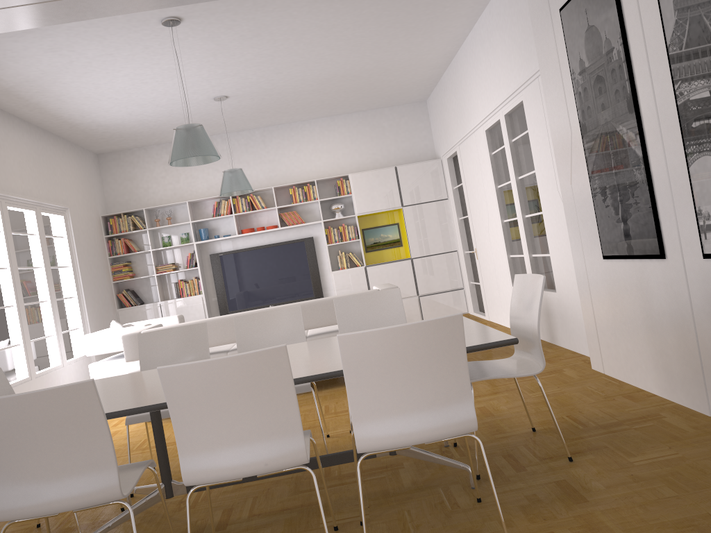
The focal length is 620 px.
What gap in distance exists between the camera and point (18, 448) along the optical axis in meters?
2.23

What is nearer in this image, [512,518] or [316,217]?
[512,518]

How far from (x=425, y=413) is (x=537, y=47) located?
140 inches

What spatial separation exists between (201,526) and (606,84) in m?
3.44

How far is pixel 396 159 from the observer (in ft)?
33.0

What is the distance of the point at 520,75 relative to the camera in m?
5.74

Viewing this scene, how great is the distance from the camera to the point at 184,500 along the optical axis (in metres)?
3.50

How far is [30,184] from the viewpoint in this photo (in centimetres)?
728

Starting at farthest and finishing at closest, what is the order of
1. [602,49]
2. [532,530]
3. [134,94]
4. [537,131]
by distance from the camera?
[134,94], [537,131], [602,49], [532,530]

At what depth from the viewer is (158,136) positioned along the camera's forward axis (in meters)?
9.35

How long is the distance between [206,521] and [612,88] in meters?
3.38

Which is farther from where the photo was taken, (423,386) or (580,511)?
(580,511)

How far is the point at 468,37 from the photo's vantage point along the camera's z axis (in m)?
7.17

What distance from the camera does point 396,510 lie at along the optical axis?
9.39 feet

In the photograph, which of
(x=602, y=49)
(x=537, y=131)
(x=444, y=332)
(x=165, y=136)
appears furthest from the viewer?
(x=165, y=136)

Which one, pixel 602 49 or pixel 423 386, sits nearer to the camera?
pixel 423 386

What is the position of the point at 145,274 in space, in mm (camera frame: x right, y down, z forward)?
(-3326, 331, 9748)

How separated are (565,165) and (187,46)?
12.3 feet

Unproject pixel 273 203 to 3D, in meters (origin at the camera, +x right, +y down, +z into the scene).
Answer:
(-1.32, -0.80, 9.86)

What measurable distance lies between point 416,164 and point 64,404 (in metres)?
7.98

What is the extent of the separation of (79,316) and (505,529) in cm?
712

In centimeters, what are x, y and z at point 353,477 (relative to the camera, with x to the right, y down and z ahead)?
(-1, 123, 339)

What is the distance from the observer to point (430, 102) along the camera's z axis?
32.1 ft
